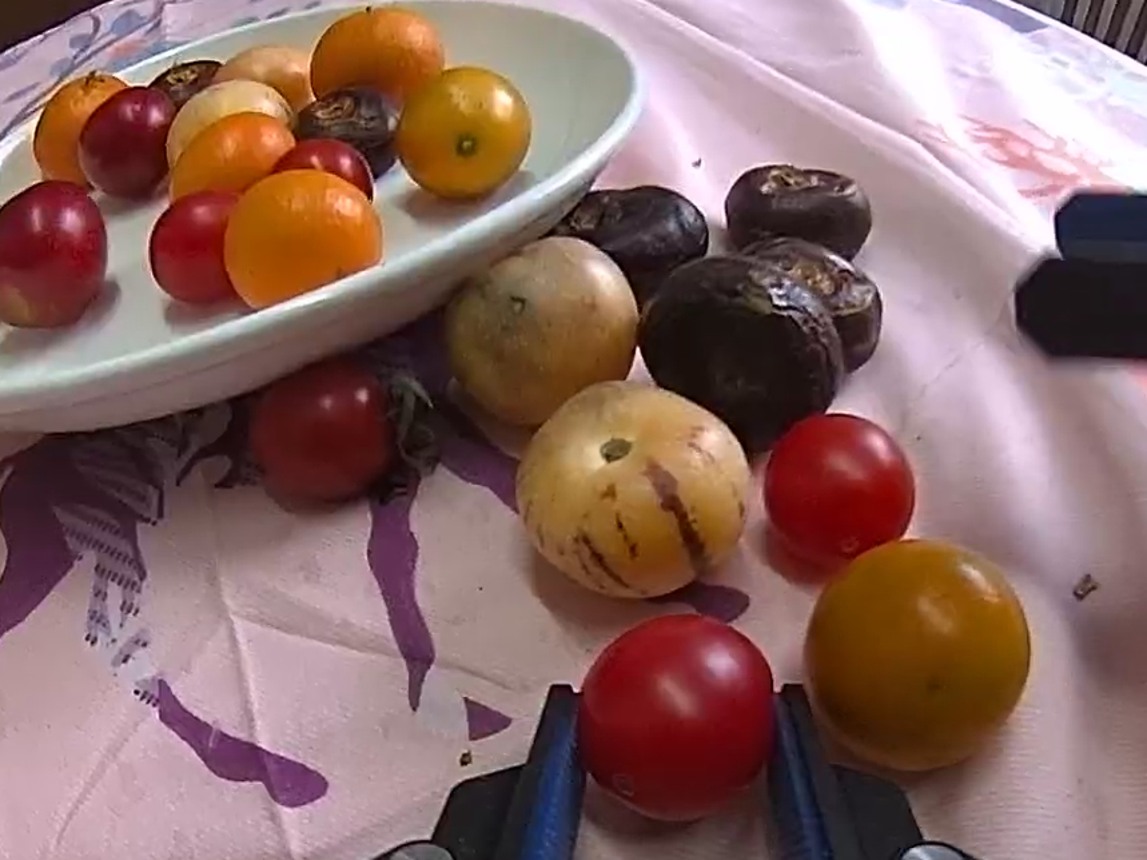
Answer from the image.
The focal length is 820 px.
To put the yellow-orange tomato at <915, 656> where the red cherry tomato at <678, 712> is, should it go right or left in the photo?
left
To get to the yellow-orange tomato at <915, 656> in this view, which way must the white plate at <577, 71> slide, left or right?
right
which way does the yellow-orange tomato at <915, 656> need to move to get to the striped pale melon at <634, 489>? left or right?
left
Is the red cherry tomato at <678, 712> too wide for the robot's fingers, which open to 4 cm?
no
